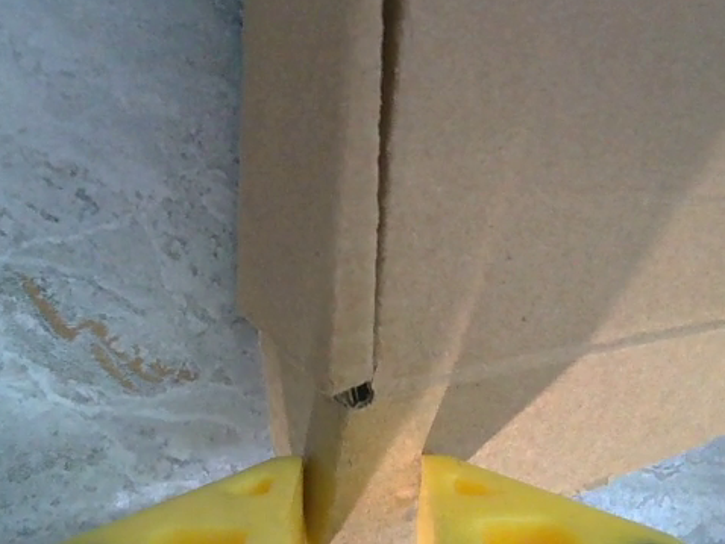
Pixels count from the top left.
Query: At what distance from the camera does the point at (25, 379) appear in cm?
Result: About 9.3 cm.
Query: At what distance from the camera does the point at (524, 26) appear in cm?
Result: About 7.8 cm.
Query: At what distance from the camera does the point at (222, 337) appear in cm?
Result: About 10.9 cm.
